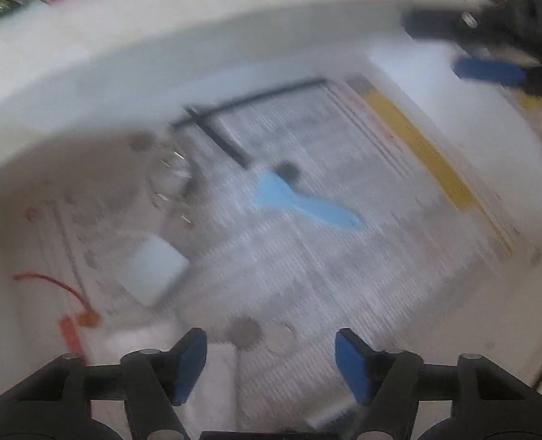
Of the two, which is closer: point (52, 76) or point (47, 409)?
point (47, 409)

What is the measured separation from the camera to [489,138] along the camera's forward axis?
0.269 meters

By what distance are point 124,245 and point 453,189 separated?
261 millimetres

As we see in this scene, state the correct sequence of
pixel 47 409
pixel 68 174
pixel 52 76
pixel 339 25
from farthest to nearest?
pixel 68 174 → pixel 339 25 → pixel 52 76 → pixel 47 409

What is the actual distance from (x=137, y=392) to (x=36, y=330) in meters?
0.168

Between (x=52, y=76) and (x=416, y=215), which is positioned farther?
(x=416, y=215)

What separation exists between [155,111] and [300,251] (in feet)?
0.504

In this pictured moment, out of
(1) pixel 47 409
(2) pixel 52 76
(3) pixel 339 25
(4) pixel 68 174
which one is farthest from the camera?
(4) pixel 68 174

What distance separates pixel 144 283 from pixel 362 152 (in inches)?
7.59

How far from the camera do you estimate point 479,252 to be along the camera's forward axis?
0.250m

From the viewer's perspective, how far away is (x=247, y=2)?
0.138 meters

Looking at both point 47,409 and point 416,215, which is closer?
point 47,409

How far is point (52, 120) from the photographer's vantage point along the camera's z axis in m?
0.120

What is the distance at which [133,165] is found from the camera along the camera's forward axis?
9.88 inches

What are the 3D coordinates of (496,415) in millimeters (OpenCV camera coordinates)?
(49, 41, 57)

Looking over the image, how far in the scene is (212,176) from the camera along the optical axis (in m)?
0.252

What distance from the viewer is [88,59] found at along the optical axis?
112 mm

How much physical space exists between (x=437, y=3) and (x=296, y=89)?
15.0 centimetres

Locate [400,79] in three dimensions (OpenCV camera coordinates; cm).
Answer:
(13.1, -14.6, 32.9)

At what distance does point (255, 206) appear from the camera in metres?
0.245

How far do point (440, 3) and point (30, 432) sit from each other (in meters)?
0.289

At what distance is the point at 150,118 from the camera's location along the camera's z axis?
26.1 cm

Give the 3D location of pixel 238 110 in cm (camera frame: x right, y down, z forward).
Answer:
(-2.6, -9.1, 28.6)
